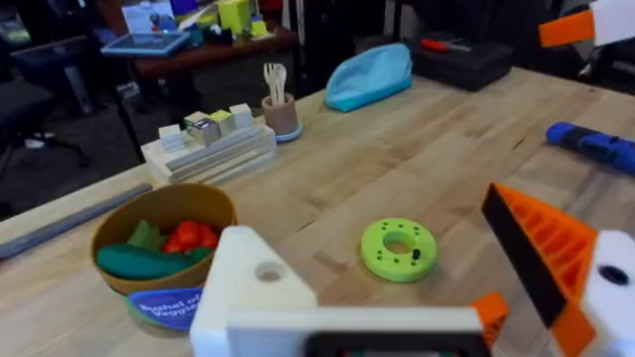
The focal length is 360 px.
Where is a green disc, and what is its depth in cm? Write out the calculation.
Position in the image: (404, 267)
Edges: (360, 249), (436, 249)
Span in the image = 436 - 360 = 76 px
Physical span: about 8.7 cm
Depth = focal length * physical span / span in the image = 360 * 8.7 / 76 = 41.2 cm
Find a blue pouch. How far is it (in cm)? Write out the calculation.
Position in the image: (371, 75)
Edges: (359, 54), (376, 101)
Span in the image = sqrt((376 - 359)^2 + (101 - 54)^2) = 50 px
Physical span: about 10.2 cm
Depth = focal length * physical span / span in the image = 360 * 10.2 / 50 = 73.4 cm
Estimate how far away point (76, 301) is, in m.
0.406
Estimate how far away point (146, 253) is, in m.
0.324
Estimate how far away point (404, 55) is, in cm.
78.4
